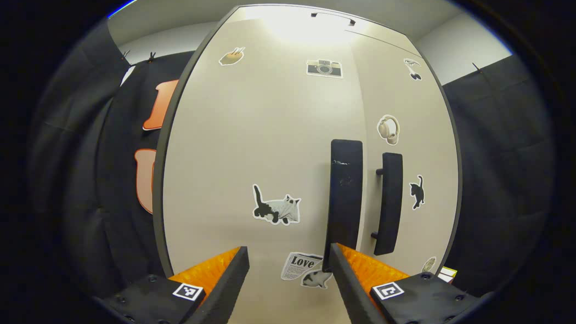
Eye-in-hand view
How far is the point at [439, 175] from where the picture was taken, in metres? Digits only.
0.211
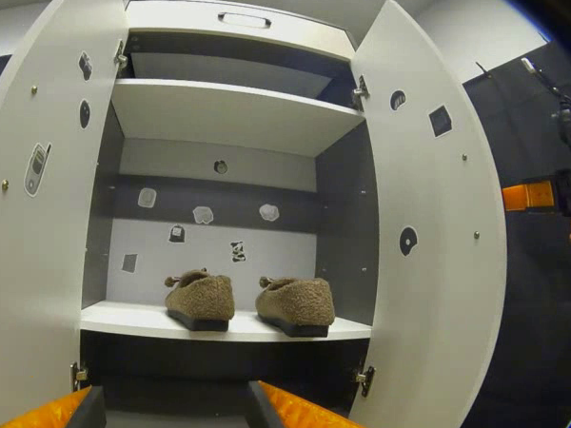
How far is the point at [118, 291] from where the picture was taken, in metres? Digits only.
0.604
